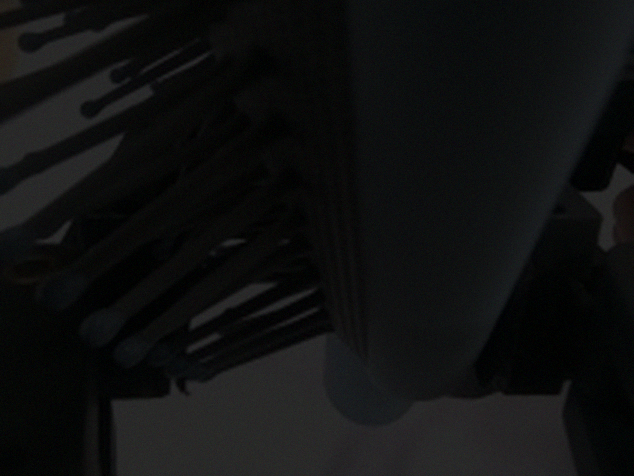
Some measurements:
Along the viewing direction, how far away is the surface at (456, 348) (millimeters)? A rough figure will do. 80 mm.
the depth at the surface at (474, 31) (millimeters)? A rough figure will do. 42 mm.
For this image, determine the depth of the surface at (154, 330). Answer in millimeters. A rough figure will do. 77 mm.
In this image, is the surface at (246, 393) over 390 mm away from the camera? No.
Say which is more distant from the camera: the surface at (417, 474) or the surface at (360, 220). The surface at (417, 474).
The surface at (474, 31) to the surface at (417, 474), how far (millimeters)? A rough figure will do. 230 mm.
